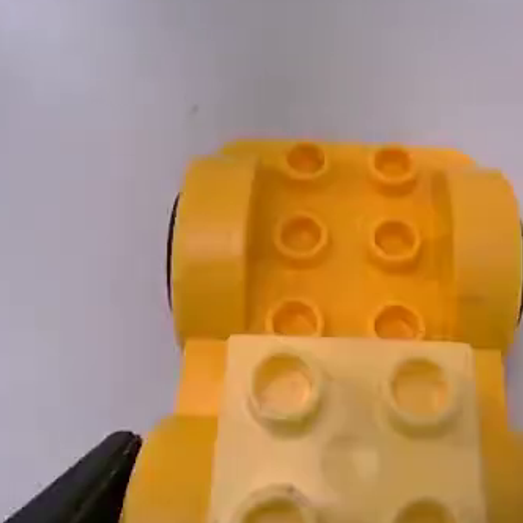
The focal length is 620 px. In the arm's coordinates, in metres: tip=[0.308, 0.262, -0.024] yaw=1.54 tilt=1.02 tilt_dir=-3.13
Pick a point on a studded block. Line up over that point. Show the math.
Studded block: at (347, 484)
Going straight down, the gripper lands at: (343, 463)
Error right in the picture ~ 0.002 m
Error up in the picture ~ -0.008 m
Picture right, in the arm's axes = (cos(yaw), sin(yaw)) = (cos(1.54), sin(1.54)) = (0.031, 1.000)
Picture up, in the arm's axes = (-sin(yaw), cos(yaw)) = (-1.000, 0.031)
Move = error right * picture right + error up * picture up = 0.002 * (0.031, 1.000) + (-0.008) * (-1.000, 0.031) = (0.008, 0.002) m
Target = tip + move = (0.308, 0.262) + (0.008, 0.002) = (0.316, 0.264) m
Distance to move = sqrt(0.008**2 + 0.002**2) = 0.008 m
Lined up before the move (within 0.02 m)? 0.008 < 0.02, so yes
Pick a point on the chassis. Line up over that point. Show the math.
Chassis: at (350, 200)
Going straight down, the gripper lands at: (343, 463)
Error right in the picture ~ 0.003 m
Error up in the picture ~ 0.038 m
Picture right, in the arm's axes = (cos(yaw), sin(yaw)) = (cos(1.54), sin(1.54)) = (0.031, 1.000)
Picture up, in the arm's axes = (-sin(yaw), cos(yaw)) = (-1.000, 0.031)
Move = error right * picture right + error up * picture up = 0.003 * (0.031, 1.000) + 0.038 * (-1.000, 0.031) = (-0.038, 0.004) m
Target = tip + move = (0.308, 0.262) + (-0.038, 0.004) = (0.270, 0.266) m
Distance to move = sqrt((-0.038)**2 + 0.004**2) = 0.038 m
Lined up before the move (within 0.02 m)? 0.038 >= 0.02, so no
